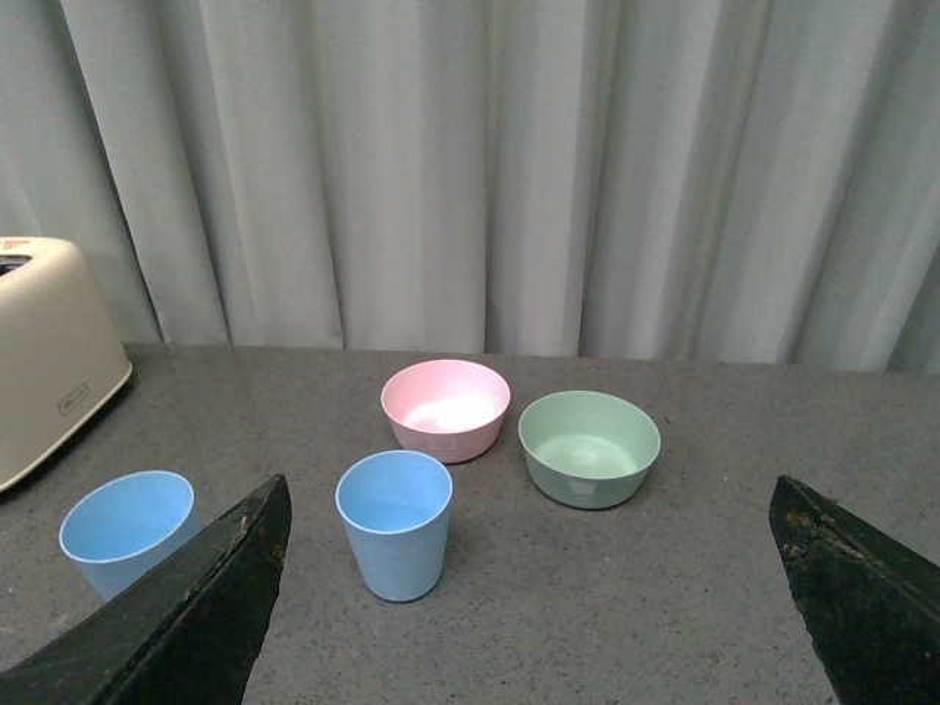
How far ahead, along the approach direction, is the light blue tapered plastic cup located at column 392, row 495 from the gripper fingers, in mm? Roughly is fine. Say it as you would aloud.
two hundred forty-five millimetres
Gripper needs to face the light blue tapered plastic cup located at column 392, row 495. What's the shift across and up/down, in mm? Roughly is fine. Say it as you would aloud.
left by sixty-six millimetres, down by two hundred thirty-two millimetres
